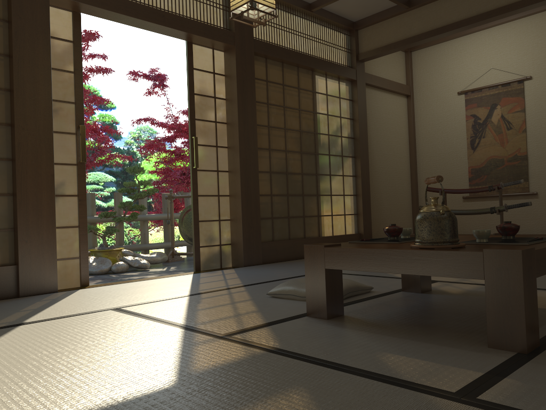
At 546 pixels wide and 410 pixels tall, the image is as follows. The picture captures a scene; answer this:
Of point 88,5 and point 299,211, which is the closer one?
point 88,5

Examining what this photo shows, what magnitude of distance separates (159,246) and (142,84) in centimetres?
520

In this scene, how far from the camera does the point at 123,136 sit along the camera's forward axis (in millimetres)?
10555

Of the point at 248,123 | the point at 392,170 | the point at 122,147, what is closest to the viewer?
the point at 248,123

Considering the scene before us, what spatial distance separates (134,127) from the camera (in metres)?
10.7

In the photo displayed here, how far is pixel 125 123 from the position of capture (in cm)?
1058

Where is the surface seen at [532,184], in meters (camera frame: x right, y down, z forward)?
(3.29, -0.25, 5.99)

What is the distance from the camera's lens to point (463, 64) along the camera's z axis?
6616 millimetres

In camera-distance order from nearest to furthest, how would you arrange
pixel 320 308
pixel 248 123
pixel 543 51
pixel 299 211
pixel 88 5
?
pixel 320 308 → pixel 88 5 → pixel 248 123 → pixel 299 211 → pixel 543 51

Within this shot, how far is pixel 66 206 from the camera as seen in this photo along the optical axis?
3.76 meters

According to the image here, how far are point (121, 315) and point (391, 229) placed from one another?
4.87 ft

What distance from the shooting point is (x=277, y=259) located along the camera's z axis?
5111mm

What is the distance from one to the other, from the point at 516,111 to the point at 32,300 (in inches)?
231

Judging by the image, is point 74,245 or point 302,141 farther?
point 302,141

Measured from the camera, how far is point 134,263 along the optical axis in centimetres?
570

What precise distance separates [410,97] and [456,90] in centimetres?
68

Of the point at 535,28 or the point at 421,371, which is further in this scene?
the point at 535,28

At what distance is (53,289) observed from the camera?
3.46 meters

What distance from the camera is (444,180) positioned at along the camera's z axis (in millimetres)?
6831

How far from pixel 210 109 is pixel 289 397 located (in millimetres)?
3846

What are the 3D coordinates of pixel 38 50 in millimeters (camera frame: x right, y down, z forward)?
(-1717, -1127, 3464)

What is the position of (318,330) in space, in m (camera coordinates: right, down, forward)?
(0.19, 0.54, 2.02)

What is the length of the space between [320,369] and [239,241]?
3285mm
